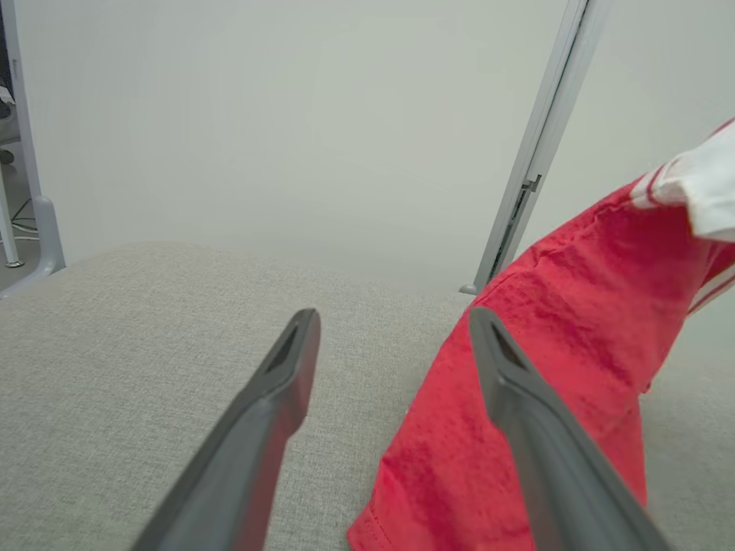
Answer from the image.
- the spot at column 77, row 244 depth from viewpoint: 36.1 inches
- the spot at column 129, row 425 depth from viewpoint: 9.2 inches
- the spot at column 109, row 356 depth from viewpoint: 11.3 inches
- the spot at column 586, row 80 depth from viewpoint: 25.9 inches
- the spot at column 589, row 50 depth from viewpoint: 25.1 inches
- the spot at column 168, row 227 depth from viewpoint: 34.4 inches
